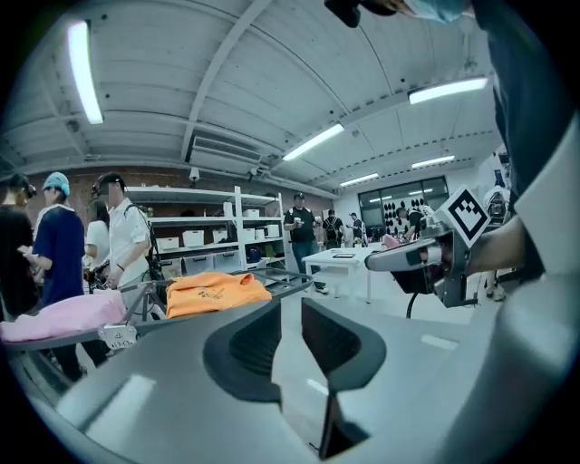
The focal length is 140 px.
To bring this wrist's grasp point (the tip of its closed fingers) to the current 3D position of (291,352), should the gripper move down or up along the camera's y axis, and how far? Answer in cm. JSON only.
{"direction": "down", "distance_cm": 102.9}

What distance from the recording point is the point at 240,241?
7.201 ft

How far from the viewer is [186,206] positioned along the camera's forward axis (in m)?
2.110

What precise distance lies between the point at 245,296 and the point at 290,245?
2.621 metres

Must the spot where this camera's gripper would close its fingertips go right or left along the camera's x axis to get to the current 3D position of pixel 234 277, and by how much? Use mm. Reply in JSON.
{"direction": "left", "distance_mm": 251}

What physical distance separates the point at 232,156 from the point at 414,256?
2751 millimetres

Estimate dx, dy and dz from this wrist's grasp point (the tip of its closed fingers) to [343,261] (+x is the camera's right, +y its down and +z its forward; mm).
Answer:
(483, 211, 1070)

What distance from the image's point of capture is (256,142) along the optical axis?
2.128 m

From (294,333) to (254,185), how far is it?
3.108 m

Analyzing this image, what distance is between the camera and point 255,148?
8.041ft

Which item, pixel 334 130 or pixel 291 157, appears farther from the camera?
pixel 291 157

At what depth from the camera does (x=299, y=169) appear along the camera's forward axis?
12.037ft

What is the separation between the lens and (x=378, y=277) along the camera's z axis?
2.430m

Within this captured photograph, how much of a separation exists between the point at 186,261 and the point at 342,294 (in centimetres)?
234.2

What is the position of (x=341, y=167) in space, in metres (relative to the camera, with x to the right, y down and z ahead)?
(1.507, -1.917, 3.657)

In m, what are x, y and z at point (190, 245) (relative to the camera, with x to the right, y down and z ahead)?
(-1.353, 0.175, 1.630)

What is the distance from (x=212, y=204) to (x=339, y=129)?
2567 millimetres

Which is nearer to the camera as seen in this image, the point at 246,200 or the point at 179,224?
the point at 179,224

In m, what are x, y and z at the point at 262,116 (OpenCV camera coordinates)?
(-0.417, -1.764, 1.690)

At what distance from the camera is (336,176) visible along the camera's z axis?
398.5 cm

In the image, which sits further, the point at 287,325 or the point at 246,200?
the point at 246,200

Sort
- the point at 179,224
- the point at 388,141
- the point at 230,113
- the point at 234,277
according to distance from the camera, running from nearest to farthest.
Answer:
the point at 234,277 < the point at 230,113 < the point at 179,224 < the point at 388,141

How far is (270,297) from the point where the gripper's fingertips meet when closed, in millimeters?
323

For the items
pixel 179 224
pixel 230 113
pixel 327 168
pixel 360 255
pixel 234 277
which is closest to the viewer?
pixel 234 277

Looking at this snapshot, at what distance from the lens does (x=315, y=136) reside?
5.958 feet

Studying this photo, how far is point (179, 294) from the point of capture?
36.7cm

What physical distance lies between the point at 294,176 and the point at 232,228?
262.3 centimetres
